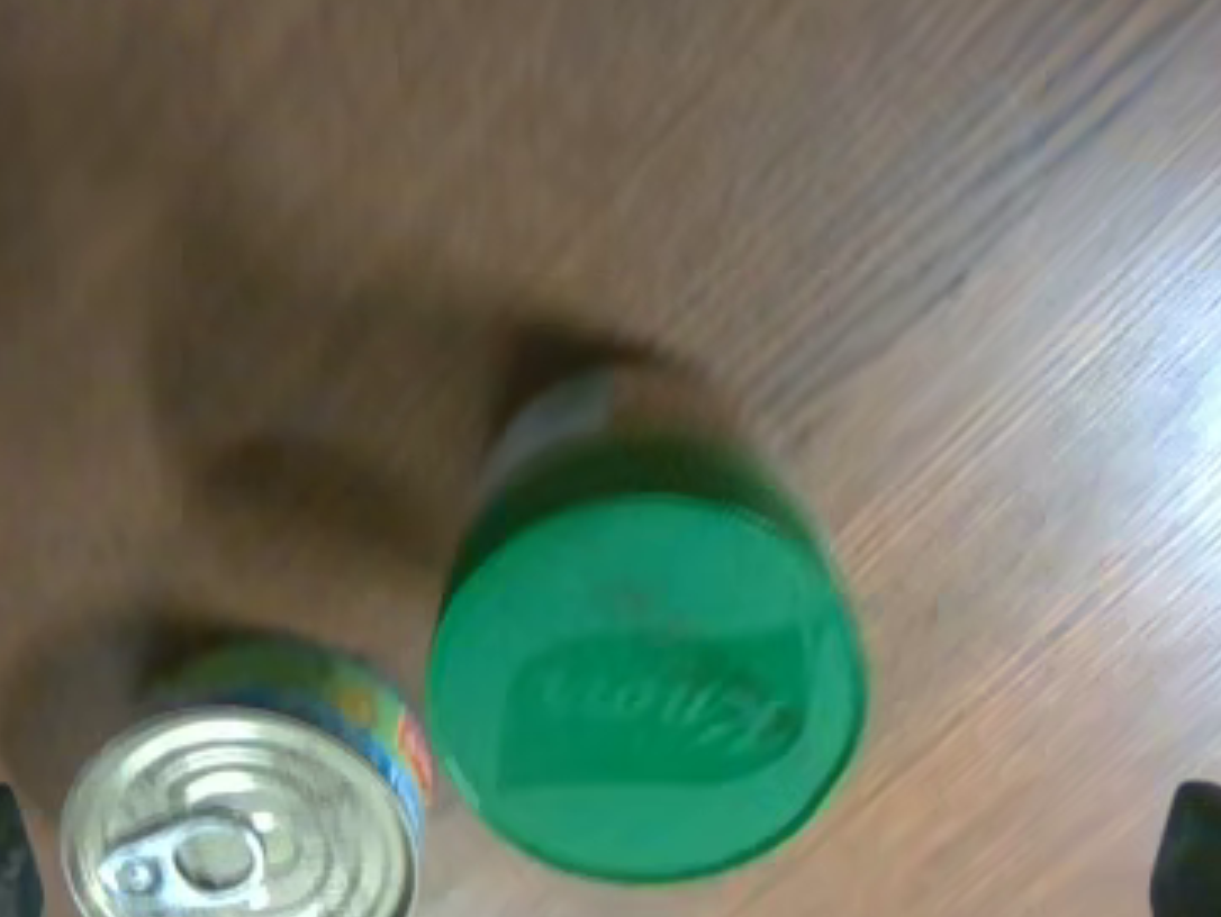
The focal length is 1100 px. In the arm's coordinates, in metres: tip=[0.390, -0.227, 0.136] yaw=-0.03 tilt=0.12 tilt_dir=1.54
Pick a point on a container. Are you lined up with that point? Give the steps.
Container: pixel (649, 692)
Where the gripper would land: (605, 554)
Offset right in the image: about 0.007 m
Offset up in the image: about -0.023 m
Image right, in the arm's axes = (cos(yaw), sin(yaw)) = (cos(-0.03), sin(-0.03)) = (1.000, -0.030)
Image up, in the arm's axes = (-sin(yaw), cos(yaw)) = (0.030, 1.000)
Move = offset right * image right + offset up * image up = 0.007 * (1.000, -0.030) + (-0.023) * (0.030, 1.000) = (0.006, -0.023) m
Goal = tip + move = (0.390, -0.227) + (0.006, -0.023) = (0.396, -0.250) m
Distance to move = sqrt(0.006^2 + (-0.023)^2) = 0.024 m
Lined up (within 0.02 m)? 0.024 >= 0.02, so no
